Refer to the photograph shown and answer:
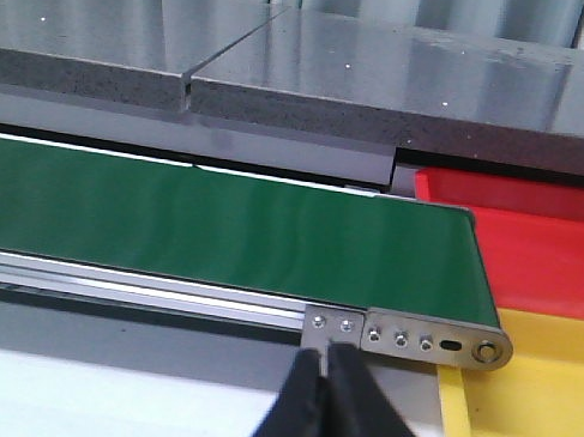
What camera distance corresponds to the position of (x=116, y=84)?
2.043 ft

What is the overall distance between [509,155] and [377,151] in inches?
5.24

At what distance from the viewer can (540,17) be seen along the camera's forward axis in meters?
1.15

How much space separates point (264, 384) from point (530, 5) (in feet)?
3.48

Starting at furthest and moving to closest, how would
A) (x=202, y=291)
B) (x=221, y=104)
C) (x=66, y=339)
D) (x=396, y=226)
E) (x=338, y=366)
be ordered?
(x=221, y=104)
(x=396, y=226)
(x=66, y=339)
(x=202, y=291)
(x=338, y=366)

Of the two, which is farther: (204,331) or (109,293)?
(204,331)

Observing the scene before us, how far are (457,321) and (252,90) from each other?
0.36 meters

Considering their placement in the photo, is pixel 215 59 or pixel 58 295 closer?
pixel 58 295

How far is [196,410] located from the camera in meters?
0.34

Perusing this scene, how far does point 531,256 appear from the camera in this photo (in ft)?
1.75

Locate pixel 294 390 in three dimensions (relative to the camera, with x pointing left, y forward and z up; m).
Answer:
(0.000, 0.093, -0.027)

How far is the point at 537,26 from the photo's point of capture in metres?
1.16

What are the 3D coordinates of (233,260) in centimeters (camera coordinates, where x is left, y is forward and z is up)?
(3.5, 35.1, -2.5)

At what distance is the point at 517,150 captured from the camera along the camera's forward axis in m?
0.58

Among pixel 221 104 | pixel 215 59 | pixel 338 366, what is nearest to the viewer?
pixel 338 366

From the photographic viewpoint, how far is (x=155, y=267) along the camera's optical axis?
33.6cm

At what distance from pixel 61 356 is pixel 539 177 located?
1.566 feet

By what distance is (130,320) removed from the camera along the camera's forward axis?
0.40m

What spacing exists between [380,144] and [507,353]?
341 millimetres

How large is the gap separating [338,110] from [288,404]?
1.724ft

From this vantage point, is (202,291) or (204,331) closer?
(202,291)

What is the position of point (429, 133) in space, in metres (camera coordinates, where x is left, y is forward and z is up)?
(-0.138, 0.587, 0.085)

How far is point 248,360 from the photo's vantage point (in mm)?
377
